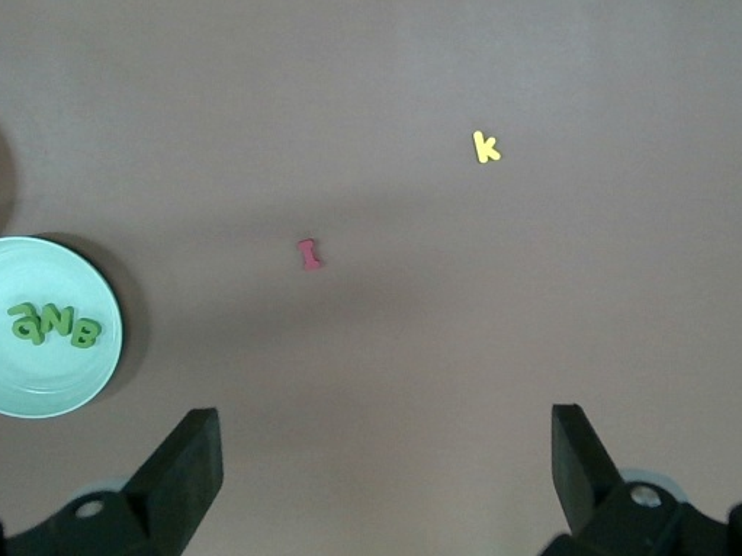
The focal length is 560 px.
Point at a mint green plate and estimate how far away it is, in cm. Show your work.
Position in the image: (19, 378)
Edges: (39, 240), (39, 417)
Apparent span = 417 − 240 = 177 px
Actual span ≈ 19.4 cm
Distance from the camera = focal length × actual span / apparent span = 560 × 19.4 / 177 = 61.4 cm
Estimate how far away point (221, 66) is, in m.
0.576
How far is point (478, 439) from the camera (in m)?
0.639
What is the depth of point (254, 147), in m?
0.588
